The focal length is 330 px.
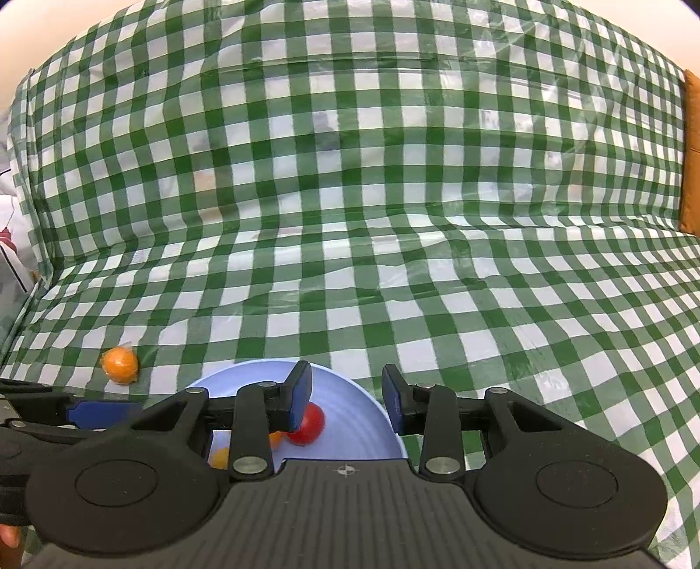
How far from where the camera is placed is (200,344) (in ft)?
1.009

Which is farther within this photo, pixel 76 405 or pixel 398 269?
pixel 398 269

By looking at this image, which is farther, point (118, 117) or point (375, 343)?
point (118, 117)

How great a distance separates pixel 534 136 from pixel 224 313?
514mm

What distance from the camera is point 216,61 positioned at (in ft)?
1.103

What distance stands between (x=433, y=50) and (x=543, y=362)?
426 millimetres

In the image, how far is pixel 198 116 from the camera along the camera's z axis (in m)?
0.373

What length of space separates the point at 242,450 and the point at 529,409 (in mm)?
74

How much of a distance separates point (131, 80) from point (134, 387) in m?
0.435

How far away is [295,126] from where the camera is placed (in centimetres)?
40.6

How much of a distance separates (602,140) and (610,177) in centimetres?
7.4

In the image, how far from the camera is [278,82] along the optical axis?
0.373 metres

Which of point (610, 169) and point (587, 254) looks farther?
point (610, 169)

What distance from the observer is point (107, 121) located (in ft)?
1.140

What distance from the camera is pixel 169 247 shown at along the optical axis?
1.473ft

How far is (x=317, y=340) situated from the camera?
0.306 m

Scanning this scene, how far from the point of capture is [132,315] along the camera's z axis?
0.338 m

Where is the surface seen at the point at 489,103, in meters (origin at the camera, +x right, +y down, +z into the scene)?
(0.212, -0.282, 0.394)

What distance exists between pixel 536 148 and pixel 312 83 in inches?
14.08

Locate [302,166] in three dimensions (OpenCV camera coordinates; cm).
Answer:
(-6.2, -17.7, 43.2)

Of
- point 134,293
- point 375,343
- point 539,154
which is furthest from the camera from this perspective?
point 539,154

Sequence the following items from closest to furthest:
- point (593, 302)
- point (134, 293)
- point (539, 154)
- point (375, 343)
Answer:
point (375, 343), point (593, 302), point (134, 293), point (539, 154)

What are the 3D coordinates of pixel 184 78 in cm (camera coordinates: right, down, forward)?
(-22.8, -30.1, 34.3)
